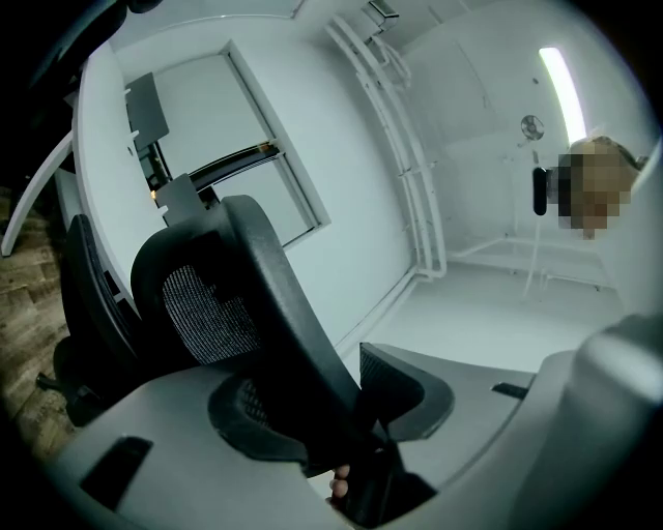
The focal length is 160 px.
**Question:** What's the distance to the point at (383, 295) from the camera position, in meters? Round it. Answer in a sentence.
**Answer:** From the look of it, the point at (383, 295) is 1.8 m from the camera.

**Question:** Between the point at (454, 226) and the point at (291, 218), which is further from where the shot was taken? Answer in a sentence.
**Answer:** Of the point at (291, 218) and the point at (454, 226), the more distant from the viewpoint is the point at (454, 226).

**Question:** How much farther away does the point at (456, 260) sit than the point at (358, 305), in meters? Round it. Answer in a sentence.
**Answer:** Along the viewing axis, the point at (456, 260) lies beyond the point at (358, 305) by 0.5 m.

**Question:** Are the camera and the point at (467, 269) more than 3.8 m apart?
**Answer:** No.

